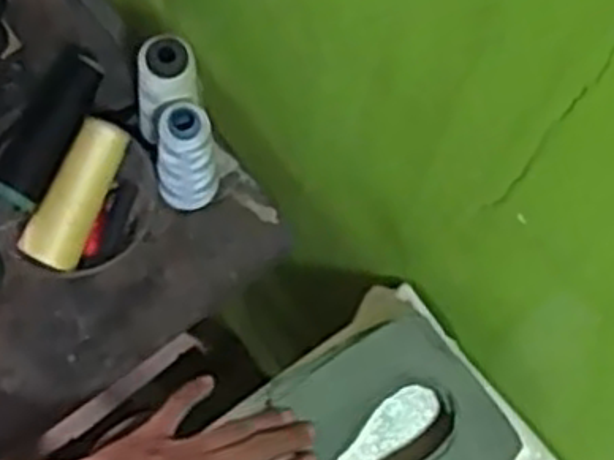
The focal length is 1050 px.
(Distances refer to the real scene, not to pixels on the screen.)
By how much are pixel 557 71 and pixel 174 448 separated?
1.077 feet

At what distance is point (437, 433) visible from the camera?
0.746 metres

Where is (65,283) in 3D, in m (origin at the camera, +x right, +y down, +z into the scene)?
(-0.184, 0.041, 0.788)

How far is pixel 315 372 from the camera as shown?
2.365ft

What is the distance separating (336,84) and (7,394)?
33.1 centimetres

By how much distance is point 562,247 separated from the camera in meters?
0.587

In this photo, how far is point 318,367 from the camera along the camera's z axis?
2.374 feet

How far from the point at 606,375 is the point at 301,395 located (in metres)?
0.201

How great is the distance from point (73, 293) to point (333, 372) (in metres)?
0.211

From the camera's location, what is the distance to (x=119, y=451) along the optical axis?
24.81 inches

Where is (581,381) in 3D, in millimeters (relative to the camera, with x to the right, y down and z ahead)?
(177, 98, 682)

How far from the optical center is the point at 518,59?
51.7 centimetres

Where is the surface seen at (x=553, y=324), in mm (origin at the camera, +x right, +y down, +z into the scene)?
(154, 60, 666)

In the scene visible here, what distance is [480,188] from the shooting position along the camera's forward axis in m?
0.630

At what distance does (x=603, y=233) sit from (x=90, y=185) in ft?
1.207

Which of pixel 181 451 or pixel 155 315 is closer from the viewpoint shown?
pixel 181 451

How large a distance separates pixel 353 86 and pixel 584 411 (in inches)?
10.54

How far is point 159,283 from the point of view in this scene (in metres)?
0.791

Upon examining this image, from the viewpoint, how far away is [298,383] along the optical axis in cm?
71.8
